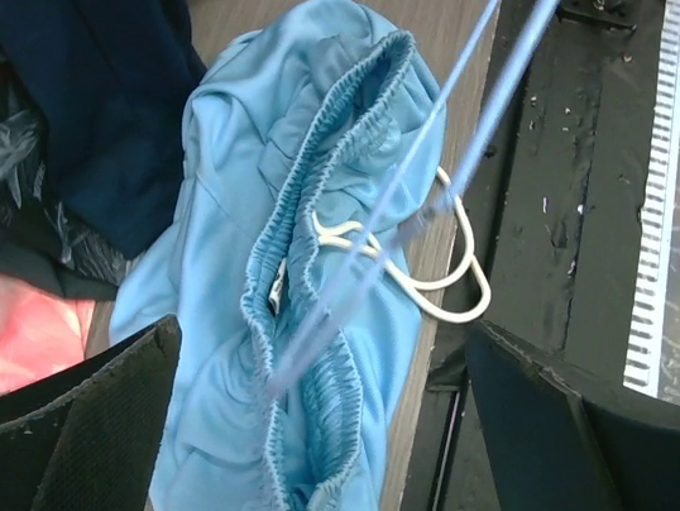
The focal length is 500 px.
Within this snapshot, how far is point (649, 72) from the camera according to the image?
1.366 feet

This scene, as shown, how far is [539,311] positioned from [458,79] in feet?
0.657

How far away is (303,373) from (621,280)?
24.1cm

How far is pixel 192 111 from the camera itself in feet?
1.023

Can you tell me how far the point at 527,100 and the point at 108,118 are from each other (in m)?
0.316

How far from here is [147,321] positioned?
300mm

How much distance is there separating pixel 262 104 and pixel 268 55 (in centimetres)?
4.0

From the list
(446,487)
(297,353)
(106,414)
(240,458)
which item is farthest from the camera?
(446,487)

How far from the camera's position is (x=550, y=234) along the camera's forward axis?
369 millimetres

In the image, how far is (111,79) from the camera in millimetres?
273

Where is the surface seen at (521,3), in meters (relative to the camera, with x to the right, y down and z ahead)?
(0.162, -0.225, 0.447)

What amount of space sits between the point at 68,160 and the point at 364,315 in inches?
7.97

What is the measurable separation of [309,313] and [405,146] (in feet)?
0.507

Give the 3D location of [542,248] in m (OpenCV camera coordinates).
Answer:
(0.150, -0.005, 0.365)

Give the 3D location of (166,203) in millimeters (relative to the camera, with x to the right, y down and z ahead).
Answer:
(-122, -37, 348)

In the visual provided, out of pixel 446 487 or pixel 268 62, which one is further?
pixel 268 62

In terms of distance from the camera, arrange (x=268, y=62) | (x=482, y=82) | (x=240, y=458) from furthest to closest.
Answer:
(x=482, y=82) > (x=268, y=62) > (x=240, y=458)

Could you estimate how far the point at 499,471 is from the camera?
0.087 metres

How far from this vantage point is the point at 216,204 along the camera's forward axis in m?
0.317

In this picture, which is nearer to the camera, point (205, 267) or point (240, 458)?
point (240, 458)

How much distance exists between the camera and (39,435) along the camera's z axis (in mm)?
65

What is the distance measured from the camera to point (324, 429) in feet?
0.861

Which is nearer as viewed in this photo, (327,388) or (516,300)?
(327,388)
